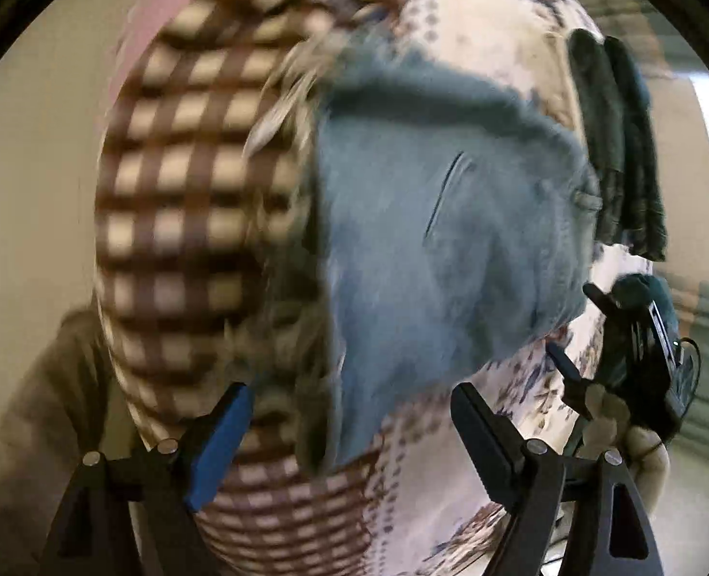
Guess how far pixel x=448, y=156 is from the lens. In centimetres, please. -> 19 cm from the camera.
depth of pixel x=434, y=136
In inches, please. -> Roughly 7 in.
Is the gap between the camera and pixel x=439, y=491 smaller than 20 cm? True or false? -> false
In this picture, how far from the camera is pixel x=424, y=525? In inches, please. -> I'd say 13 in.
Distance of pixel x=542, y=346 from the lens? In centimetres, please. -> 34 cm from the camera.
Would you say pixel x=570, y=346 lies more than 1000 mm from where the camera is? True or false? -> false
